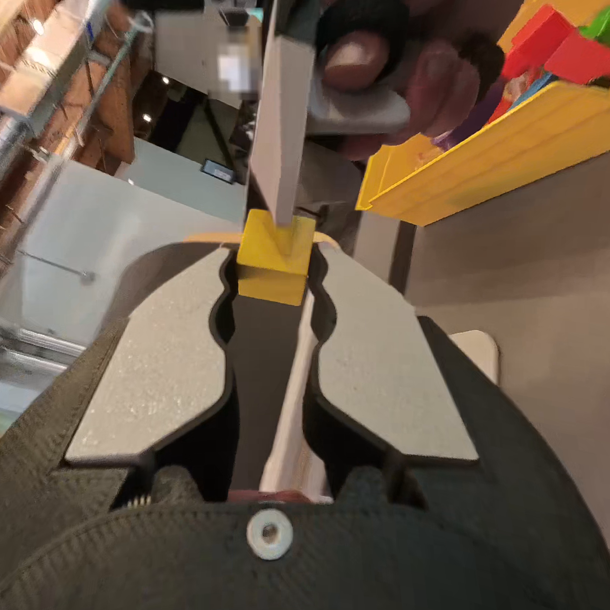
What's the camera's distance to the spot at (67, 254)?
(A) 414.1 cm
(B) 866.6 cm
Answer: (A)
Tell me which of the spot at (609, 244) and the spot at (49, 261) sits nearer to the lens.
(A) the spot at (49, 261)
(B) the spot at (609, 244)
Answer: (B)
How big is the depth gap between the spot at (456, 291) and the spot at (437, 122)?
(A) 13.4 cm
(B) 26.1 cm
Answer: (B)
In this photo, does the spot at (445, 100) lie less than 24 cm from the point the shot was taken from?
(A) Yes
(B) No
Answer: (A)
